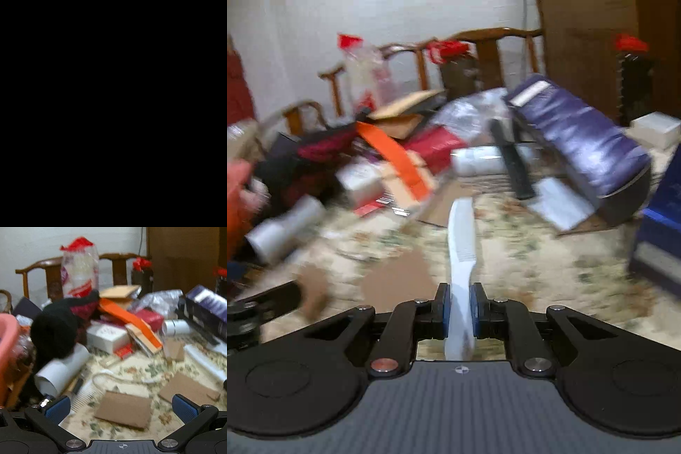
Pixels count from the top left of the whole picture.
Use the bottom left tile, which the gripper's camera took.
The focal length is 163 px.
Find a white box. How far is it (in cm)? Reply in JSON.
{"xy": [106, 338], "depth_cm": 29.8}
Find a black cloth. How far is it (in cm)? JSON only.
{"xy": [55, 333], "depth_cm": 21.4}
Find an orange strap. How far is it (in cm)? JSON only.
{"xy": [130, 318], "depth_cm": 32.3}
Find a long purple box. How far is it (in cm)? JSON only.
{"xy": [224, 318], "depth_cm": 28.2}
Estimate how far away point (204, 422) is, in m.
0.073
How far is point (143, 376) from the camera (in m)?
0.257
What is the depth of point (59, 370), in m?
0.211
